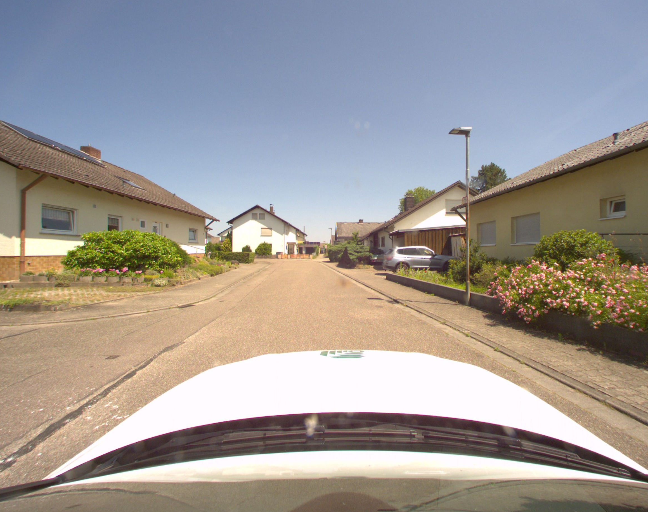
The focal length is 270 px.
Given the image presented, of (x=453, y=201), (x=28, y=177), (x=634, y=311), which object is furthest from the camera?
(x=453, y=201)

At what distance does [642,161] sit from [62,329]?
1397 centimetres

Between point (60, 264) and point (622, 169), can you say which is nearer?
point (622, 169)

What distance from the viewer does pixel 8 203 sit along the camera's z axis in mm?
10226

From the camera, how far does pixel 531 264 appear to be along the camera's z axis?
18.7 feet

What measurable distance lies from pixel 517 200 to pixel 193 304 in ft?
42.8

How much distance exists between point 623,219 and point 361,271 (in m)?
14.0

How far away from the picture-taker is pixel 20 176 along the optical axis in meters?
10.3

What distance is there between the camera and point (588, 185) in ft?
26.0

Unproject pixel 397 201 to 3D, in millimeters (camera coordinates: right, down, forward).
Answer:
(21663, -15803, 77599)

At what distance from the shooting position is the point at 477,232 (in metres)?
14.3

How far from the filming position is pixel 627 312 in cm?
367

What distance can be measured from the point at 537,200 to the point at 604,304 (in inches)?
303

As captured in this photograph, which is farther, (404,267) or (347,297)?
(404,267)

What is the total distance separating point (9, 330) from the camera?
231 inches

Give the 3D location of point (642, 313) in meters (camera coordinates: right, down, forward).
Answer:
(4.28, 0.76, 3.43)

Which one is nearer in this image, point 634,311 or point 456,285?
point 634,311

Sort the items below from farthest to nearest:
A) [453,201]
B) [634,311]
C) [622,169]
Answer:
1. [453,201]
2. [622,169]
3. [634,311]

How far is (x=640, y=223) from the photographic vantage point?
6.59m

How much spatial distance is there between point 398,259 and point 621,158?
9804 millimetres

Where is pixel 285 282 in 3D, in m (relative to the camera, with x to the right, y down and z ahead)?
(-1.83, 1.25, 13.20)

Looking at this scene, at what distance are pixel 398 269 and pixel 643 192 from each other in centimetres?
1009

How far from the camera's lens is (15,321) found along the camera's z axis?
251 inches
